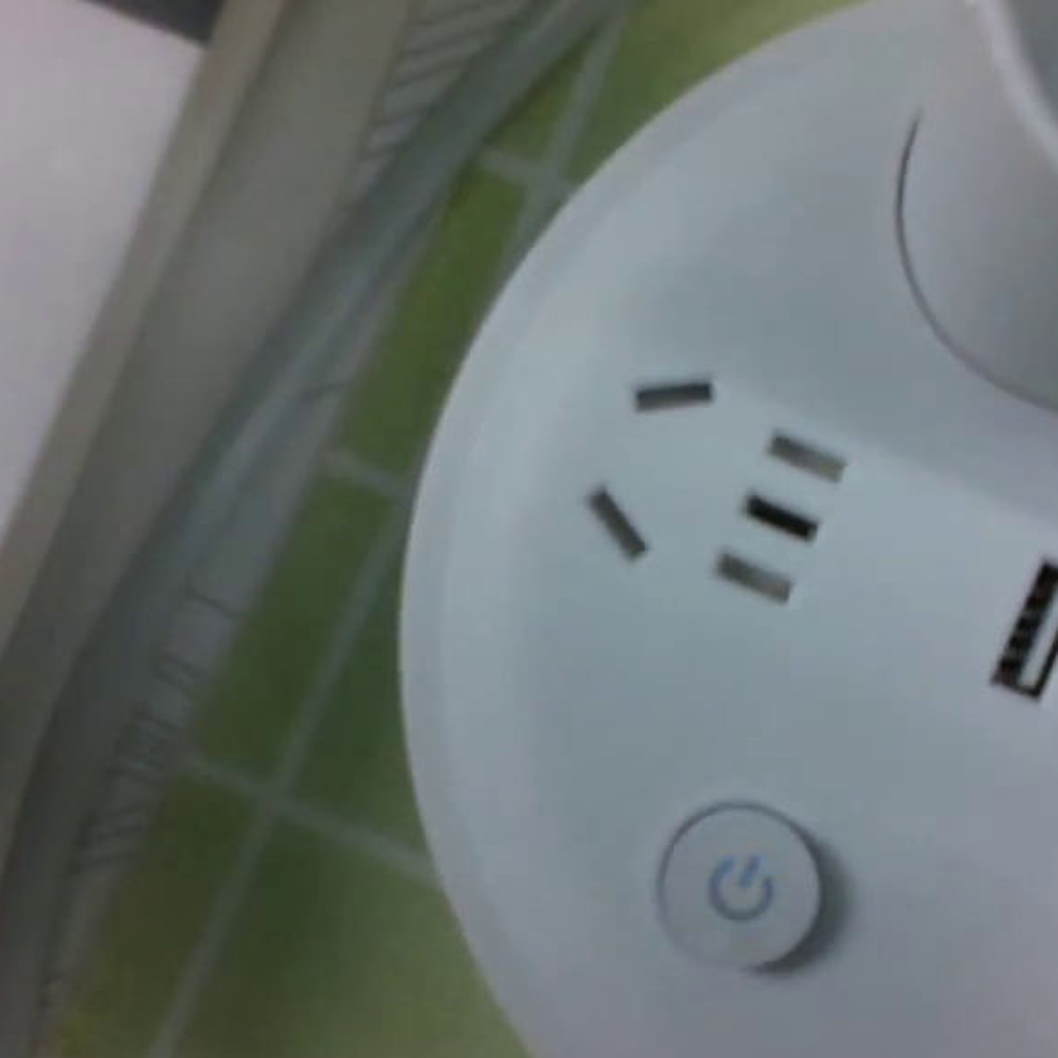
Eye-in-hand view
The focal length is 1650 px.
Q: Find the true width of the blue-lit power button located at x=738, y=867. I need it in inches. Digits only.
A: 0.6
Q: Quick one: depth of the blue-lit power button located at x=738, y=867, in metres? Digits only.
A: 0.154
